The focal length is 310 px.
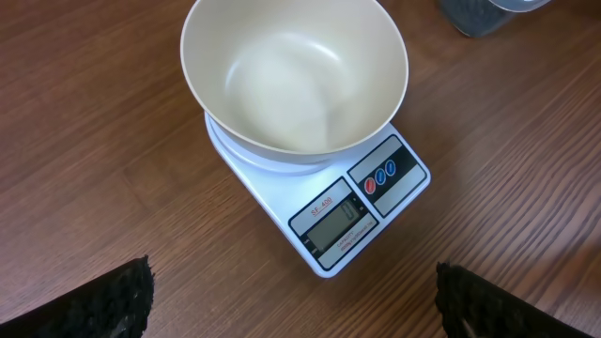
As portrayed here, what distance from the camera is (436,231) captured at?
0.998ft

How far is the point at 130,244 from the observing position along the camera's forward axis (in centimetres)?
25.9

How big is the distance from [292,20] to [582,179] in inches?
14.73

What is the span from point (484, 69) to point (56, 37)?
0.487 m

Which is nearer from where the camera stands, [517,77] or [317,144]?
[317,144]

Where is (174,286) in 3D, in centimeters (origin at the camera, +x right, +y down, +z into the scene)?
(-10.6, 9.8, 25.4)

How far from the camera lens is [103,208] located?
265mm

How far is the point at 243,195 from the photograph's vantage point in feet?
0.941

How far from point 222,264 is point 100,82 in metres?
0.218

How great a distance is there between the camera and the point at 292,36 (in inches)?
11.25

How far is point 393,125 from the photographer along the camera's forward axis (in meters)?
0.335

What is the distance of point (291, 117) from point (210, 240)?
0.131 m

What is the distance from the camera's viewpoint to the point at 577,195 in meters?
0.343

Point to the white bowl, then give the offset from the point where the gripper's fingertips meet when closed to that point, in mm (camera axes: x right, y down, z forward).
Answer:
(293, 76), offset (-6, -121, 189)

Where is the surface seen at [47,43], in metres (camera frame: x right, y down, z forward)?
(-0.258, -0.128, 0.307)

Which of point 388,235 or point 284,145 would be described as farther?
point 388,235

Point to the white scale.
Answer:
[352, 211]

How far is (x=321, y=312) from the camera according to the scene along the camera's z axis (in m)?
0.265

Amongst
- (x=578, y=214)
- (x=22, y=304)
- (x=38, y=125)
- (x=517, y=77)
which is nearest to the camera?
(x=22, y=304)
